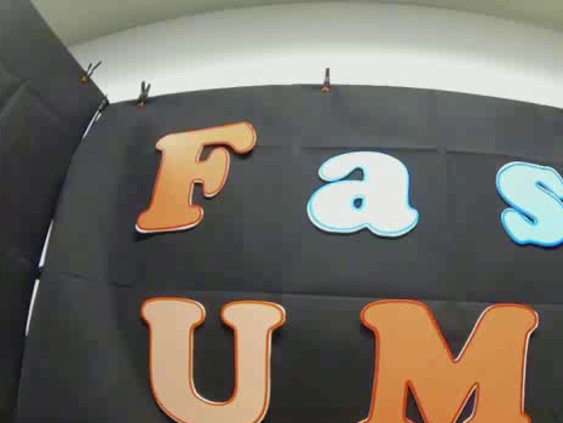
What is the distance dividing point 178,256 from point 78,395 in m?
0.408

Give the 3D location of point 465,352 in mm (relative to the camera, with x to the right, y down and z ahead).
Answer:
(326, 276, 587)

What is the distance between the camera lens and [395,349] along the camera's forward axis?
61.4 centimetres

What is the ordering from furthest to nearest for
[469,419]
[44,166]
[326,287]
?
[44,166]
[326,287]
[469,419]

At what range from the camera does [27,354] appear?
69.6 centimetres

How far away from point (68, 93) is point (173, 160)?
2.028 feet

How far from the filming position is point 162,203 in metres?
0.934

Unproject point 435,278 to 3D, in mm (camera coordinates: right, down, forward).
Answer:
(293, 138, 687)

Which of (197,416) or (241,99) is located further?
(241,99)

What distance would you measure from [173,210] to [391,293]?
1.800 ft

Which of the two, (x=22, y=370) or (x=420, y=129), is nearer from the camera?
(x=22, y=370)

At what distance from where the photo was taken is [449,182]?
0.822 meters

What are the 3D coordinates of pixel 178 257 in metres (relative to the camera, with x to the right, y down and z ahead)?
(-0.226, 0.106, 0.821)

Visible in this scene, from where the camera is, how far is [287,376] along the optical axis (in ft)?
2.051

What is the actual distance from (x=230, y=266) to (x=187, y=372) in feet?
0.846

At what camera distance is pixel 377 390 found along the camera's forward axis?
22.81 inches

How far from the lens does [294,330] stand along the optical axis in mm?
673

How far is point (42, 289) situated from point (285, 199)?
2.085ft

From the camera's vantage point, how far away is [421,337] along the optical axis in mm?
617

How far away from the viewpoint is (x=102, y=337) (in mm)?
722

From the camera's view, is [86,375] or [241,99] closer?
[86,375]

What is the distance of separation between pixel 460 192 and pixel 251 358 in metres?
0.598

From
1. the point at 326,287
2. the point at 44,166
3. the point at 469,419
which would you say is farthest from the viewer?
the point at 44,166
